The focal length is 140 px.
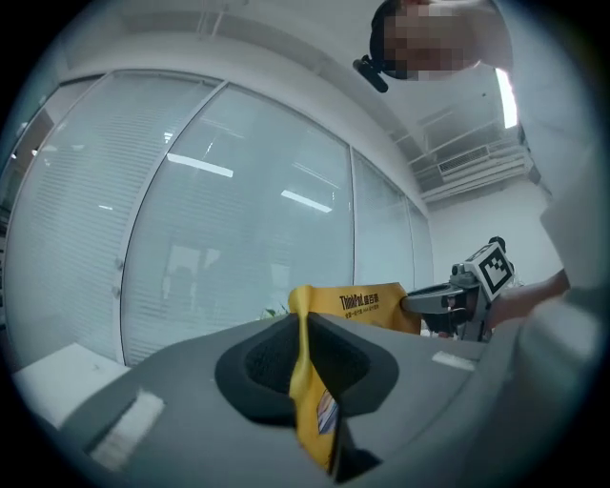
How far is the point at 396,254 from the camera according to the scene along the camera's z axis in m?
1.156

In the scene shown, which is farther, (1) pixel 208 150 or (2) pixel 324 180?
(2) pixel 324 180

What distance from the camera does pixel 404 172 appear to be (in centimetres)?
181.8

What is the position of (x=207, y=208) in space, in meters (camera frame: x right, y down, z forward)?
(-0.370, -0.132, 0.473)

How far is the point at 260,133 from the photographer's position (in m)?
0.644

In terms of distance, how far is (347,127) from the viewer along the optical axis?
3.777 feet

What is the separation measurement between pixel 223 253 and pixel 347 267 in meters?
0.638

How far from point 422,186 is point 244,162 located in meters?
3.139

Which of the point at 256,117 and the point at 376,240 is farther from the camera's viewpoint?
the point at 376,240

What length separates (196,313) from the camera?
0.399m

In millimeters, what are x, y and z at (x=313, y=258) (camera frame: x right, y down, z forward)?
(36, 76, 691)

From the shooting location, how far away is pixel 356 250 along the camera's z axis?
0.862m

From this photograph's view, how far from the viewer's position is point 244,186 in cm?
56.5

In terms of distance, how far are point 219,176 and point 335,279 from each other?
2.416 feet

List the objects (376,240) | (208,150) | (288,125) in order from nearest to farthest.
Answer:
(208,150) → (288,125) → (376,240)

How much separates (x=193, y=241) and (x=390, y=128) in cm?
282.7

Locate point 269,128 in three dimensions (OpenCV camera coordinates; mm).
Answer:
(-207, -657, 679)

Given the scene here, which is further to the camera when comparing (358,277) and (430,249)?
(430,249)

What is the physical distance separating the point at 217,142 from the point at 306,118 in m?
0.703

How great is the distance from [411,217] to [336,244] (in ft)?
4.757

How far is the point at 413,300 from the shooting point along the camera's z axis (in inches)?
7.56

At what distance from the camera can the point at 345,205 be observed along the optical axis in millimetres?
890

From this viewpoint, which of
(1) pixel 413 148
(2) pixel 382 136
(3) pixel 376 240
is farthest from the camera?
(1) pixel 413 148
